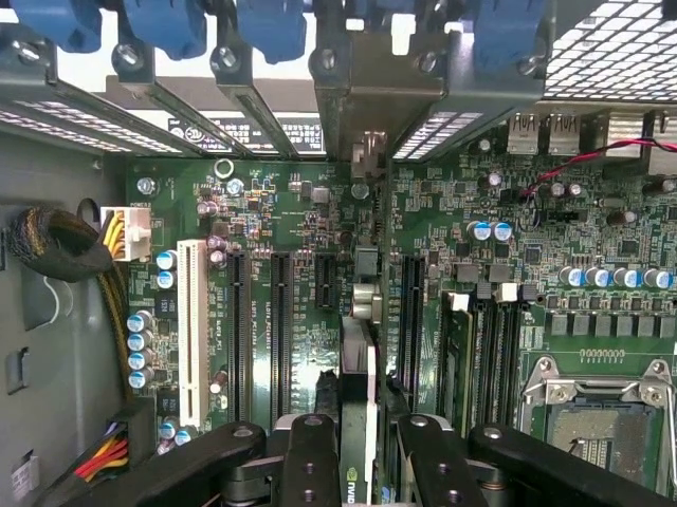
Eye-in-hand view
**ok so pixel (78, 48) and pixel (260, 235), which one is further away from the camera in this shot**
Pixel (260, 235)

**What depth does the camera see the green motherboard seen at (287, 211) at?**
195 mm

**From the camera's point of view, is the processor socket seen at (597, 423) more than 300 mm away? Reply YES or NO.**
NO

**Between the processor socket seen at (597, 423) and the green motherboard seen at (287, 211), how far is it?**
184 mm

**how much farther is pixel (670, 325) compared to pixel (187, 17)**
125 mm

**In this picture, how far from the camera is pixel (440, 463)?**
86 mm

